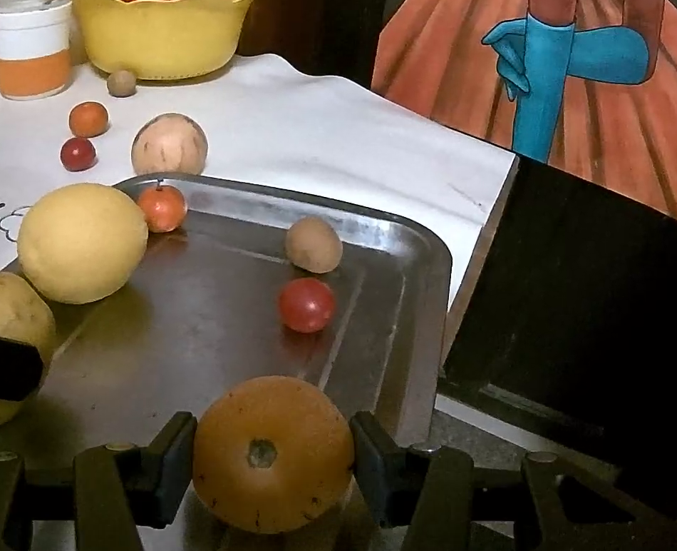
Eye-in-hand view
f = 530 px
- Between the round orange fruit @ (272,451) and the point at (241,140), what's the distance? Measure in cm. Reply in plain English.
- Between the round orange fruit @ (272,451) and the point at (241,140), the distance is 33.8 cm.
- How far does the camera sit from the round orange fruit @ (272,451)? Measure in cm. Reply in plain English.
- In this image, the depth of the round orange fruit @ (272,451) is roughly 12.7 cm.
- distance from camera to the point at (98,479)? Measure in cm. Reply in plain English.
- The range from the camera to the point at (98,479) is 7.7 cm.
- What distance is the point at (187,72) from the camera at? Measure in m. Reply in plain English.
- The depth of the point at (187,72) is 0.501 m.
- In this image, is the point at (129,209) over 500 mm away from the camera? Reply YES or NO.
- NO
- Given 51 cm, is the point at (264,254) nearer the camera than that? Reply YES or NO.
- YES
